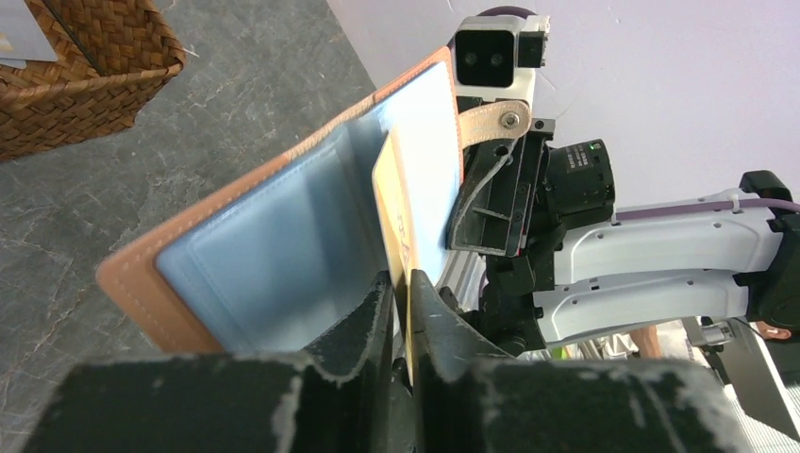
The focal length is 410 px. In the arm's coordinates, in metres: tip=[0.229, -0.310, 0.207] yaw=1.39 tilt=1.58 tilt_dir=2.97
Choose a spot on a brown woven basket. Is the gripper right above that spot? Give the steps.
Brown woven basket: at (74, 99)
Where the gripper would land: (140, 391)
Error right in the image ≈ -0.111 m
Error up in the image ≈ 0.103 m
Image right, in the arm's axes = (cos(yaw), sin(yaw)) = (cos(1.39), sin(1.39)) = (0.180, 0.984)
Image up, in the arm's axes = (-sin(yaw), cos(yaw)) = (-0.984, 0.180)
Move = error right · image right + error up · image up = -0.111 · (0.180, 0.984) + 0.103 · (-0.984, 0.180) = (-0.121, -0.091) m
New position = tip + move = (0.229, -0.310) + (-0.121, -0.091) = (0.108, -0.401) m
Length of the move = √((-0.121)² + (-0.091)²) = 0.151 m
Lined up (within 0.02 m)? 0.151 ≥ 0.02, so no
